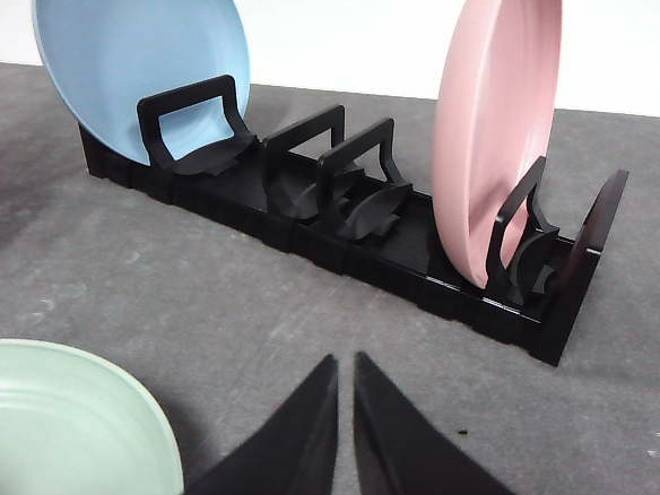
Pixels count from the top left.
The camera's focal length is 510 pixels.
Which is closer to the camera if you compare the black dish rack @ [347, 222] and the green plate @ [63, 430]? the green plate
